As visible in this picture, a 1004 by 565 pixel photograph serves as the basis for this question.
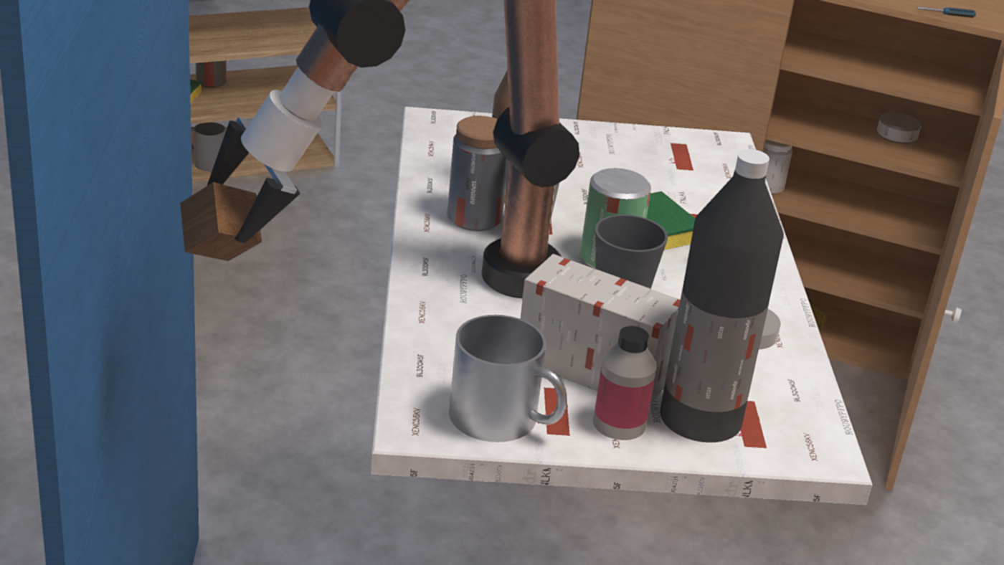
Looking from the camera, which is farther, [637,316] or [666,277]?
[666,277]

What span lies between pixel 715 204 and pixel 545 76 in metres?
0.279

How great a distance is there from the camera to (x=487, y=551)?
104.52 inches

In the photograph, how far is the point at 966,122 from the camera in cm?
312.5

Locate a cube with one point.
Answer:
[216,221]

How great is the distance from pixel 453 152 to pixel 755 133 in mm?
1369

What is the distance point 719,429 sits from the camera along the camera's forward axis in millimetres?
1552

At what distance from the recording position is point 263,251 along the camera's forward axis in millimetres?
3442

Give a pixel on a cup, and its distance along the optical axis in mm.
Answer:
[632, 239], 1772 mm

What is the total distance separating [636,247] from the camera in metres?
1.774

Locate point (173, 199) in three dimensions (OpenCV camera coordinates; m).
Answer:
(-0.456, -0.115, 2.083)

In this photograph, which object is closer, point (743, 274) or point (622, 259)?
point (743, 274)

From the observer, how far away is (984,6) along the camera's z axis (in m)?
2.930

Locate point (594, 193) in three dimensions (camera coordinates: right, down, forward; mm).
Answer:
(110, -106, 1787)

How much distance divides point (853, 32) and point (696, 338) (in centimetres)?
180.4

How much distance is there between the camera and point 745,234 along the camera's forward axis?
1.435 metres

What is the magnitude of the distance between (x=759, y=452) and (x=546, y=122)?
427 millimetres

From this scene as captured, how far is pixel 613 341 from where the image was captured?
157.7 cm
